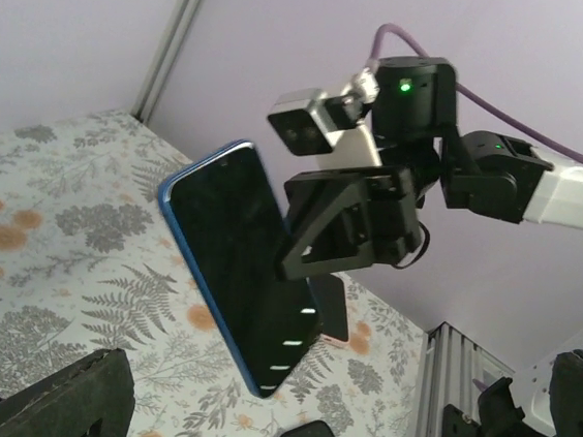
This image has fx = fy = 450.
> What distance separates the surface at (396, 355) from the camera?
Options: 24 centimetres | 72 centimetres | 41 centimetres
72 centimetres
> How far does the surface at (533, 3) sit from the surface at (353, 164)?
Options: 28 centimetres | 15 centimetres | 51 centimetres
51 centimetres
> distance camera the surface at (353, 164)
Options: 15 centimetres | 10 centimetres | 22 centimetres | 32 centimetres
32 centimetres
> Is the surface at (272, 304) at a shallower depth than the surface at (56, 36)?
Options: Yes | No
Yes
